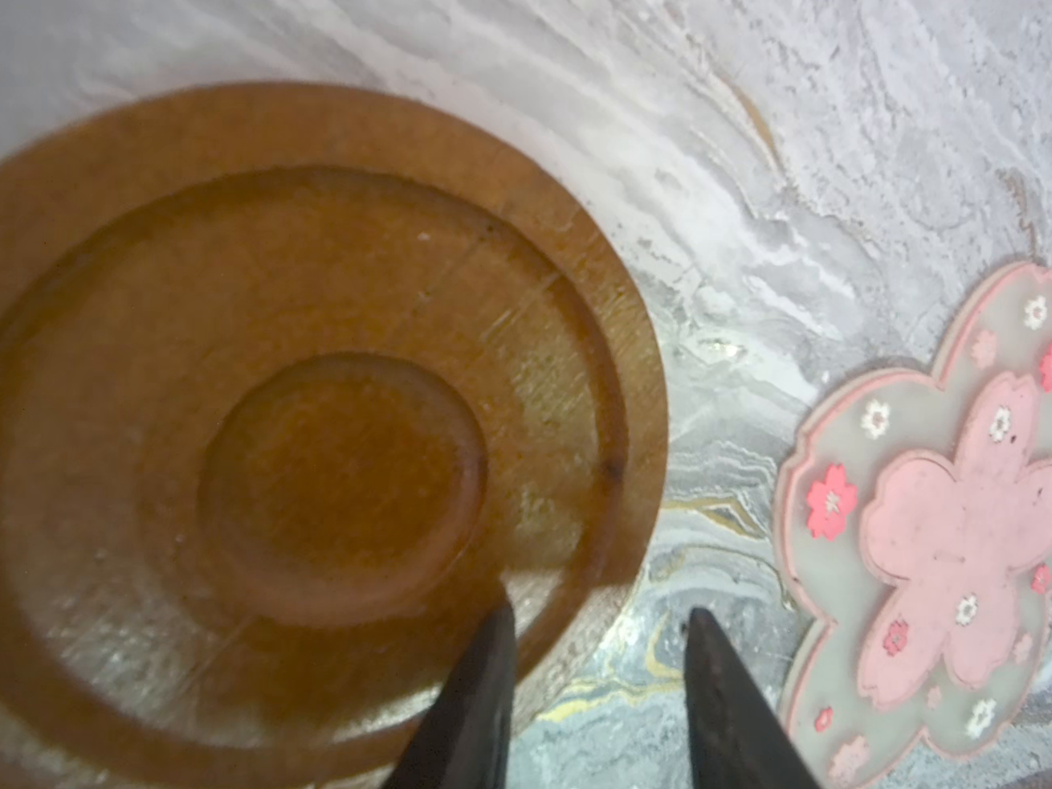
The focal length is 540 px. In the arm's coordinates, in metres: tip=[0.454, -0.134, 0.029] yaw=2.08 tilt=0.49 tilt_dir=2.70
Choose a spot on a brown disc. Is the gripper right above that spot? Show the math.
Brown disc: at (238, 433)
Where the gripper would land: (573, 603)
Gap right in the picture ~ -0.050 m
Gap up in the picture ~ 0.039 m
Picture right, in the arm's axes = (cos(yaw), sin(yaw)) = (cos(2.08), sin(2.08)) = (-0.487, 0.873)
Picture up, in the arm's axes = (-sin(yaw), cos(yaw)) = (-0.873, -0.487)
Move = gap right * picture right + gap up * picture up = -0.050 * (-0.487, 0.873) + 0.039 * (-0.873, -0.487) = (-0.010, -0.063) m
Goal = tip + move = (0.454, -0.134) + (-0.010, -0.063) = (0.444, -0.197) m
Length of the move = sqrt((-0.010)**2 + (-0.063)**2) = 0.064 m
Lined up (within 0.02 m)? 0.064 >= 0.02, so no
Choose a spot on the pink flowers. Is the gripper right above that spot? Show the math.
Pink flowers: at (953, 514)
Where the gripper would land: (573, 603)
Gap right in the picture ~ 0.122 m
Gap up in the picture ~ -0.012 m (as if seen from straight overhead; perspective puts the point's pixel above the landing spot)
Picture right, in the arm's axes = (cos(yaw), sin(yaw)) = (cos(2.08), sin(2.08)) = (-0.487, 0.873)
Picture up, in the arm's axes = (-sin(yaw), cos(yaw)) = (-0.873, -0.487)
Move = gap right * picture right + gap up * picture up = 0.122 * (-0.487, 0.873) + (-0.012) * (-0.873, -0.487) = (-0.049, 0.112) m
Goal = tip + move = (0.454, -0.134) + (-0.049, 0.112) = (0.405, -0.022) m
Length of the move = sqrt((-0.049)**2 + 0.112**2) = 0.122 m
Lined up (within 0.02 m)? 0.122 >= 0.02, so no
